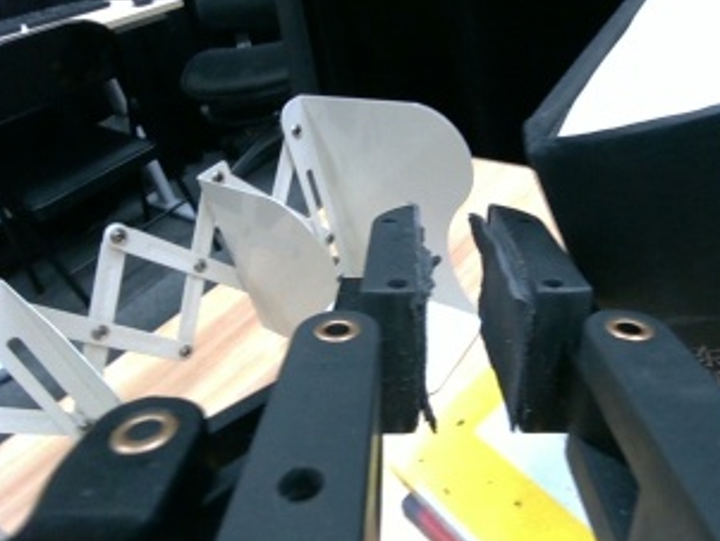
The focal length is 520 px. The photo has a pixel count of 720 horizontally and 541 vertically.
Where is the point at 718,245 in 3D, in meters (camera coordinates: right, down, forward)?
(0.058, -0.004, 0.078)

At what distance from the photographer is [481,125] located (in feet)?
4.610

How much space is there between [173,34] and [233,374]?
198.8cm

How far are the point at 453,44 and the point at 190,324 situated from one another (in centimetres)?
117.7

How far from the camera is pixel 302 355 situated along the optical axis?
0.071 m

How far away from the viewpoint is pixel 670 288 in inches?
3.41

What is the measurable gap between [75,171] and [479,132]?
3.692 ft

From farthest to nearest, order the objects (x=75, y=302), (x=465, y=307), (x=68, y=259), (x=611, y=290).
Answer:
(x=68, y=259)
(x=75, y=302)
(x=465, y=307)
(x=611, y=290)

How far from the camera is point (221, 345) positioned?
44.5cm

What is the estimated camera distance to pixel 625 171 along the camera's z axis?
3.19 inches

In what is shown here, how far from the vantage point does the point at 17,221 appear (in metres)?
1.446

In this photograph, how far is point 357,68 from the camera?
146.7cm

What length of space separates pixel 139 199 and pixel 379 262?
7.474 ft

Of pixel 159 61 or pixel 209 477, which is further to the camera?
pixel 159 61

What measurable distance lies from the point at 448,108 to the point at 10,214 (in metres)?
1.206

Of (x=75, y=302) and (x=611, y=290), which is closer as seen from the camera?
(x=611, y=290)

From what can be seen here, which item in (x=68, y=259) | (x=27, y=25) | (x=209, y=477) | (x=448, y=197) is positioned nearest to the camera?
(x=209, y=477)

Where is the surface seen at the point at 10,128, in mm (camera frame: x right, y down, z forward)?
(-991, -409, 1592)

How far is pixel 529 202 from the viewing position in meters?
0.517

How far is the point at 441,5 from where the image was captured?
1258 millimetres

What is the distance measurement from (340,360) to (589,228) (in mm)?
52

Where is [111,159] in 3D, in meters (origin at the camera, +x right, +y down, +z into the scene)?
(-0.695, -0.315, 1.544)

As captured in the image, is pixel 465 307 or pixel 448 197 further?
pixel 465 307
